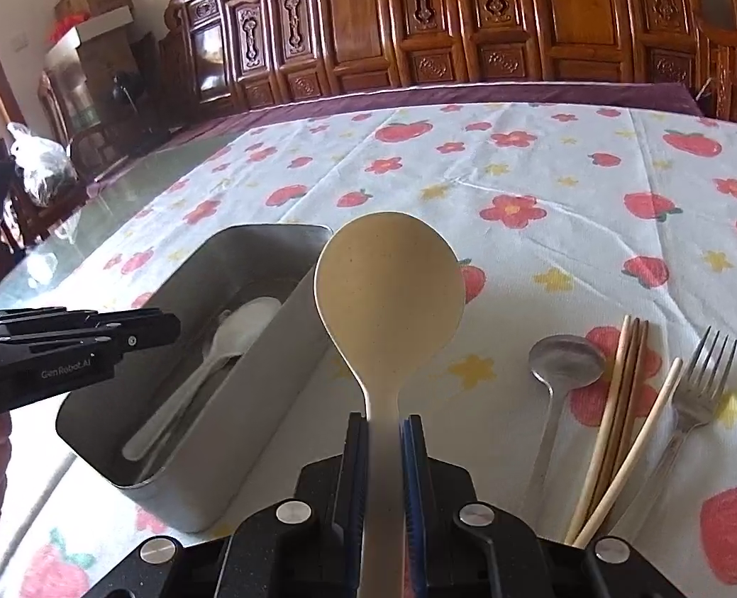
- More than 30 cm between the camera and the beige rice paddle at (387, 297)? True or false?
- false
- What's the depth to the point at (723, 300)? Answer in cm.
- 21.9 cm
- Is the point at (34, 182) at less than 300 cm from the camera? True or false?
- true
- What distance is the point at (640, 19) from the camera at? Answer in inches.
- 31.8 in
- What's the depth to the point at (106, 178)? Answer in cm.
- 141.5 cm
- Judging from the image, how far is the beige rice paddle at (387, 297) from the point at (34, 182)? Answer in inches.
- 79.7 in
